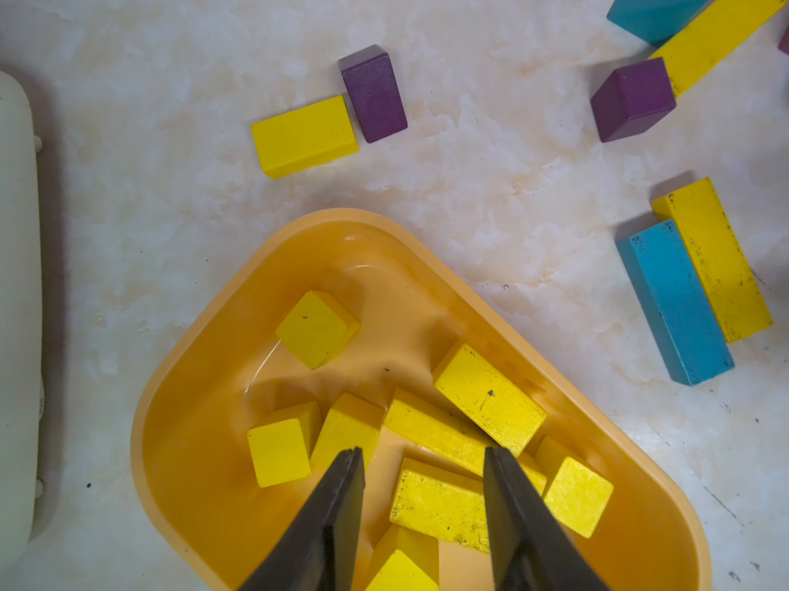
**With 9.6 centimeters more along my pointing direction, would I still be short of the orange-yellow tray near <183, 398>?**
no

**What's the range from the camera to the bar near <714, 258>? Answer in cm. Digits only.**
20

**How far is the bar near <714, 258> displaced vertically from the end effector's aim, in the end effector frame? Answer in cm. Digits only. Use signs: + is down.**
-1

**Where does the orange-yellow tray near <183, 398> sit laterally compared with the fingertips? Answer in cm. Digits only. Count left as positive.**
12

**gripper has to go right for the bar near <714, 258>?**
yes

